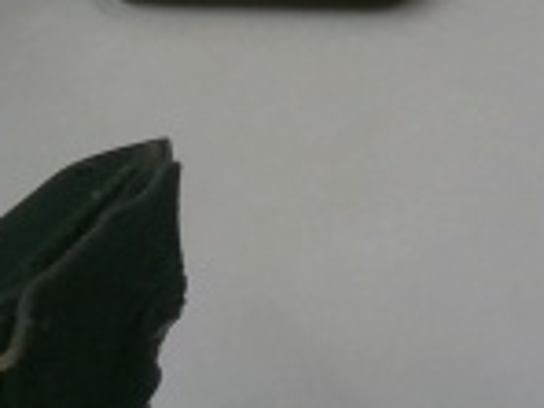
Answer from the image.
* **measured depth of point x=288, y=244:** 8 inches
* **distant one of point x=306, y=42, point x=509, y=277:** Point x=306, y=42
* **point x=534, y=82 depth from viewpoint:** 10 inches
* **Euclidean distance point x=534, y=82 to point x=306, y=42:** 3 inches
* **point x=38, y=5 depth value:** 12 inches
